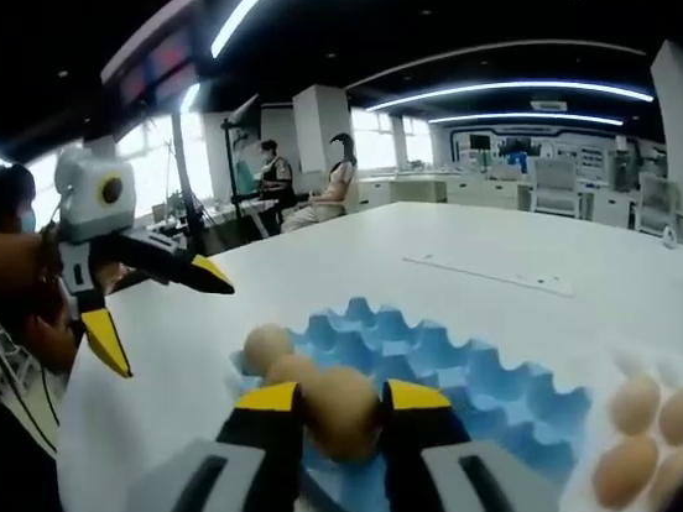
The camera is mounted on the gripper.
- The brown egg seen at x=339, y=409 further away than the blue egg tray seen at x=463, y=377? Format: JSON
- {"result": false}
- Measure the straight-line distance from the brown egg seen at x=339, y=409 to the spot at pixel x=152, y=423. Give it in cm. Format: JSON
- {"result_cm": 17.7}
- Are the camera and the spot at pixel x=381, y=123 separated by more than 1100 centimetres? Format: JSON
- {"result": false}
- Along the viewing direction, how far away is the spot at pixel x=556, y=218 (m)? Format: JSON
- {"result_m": 0.599}
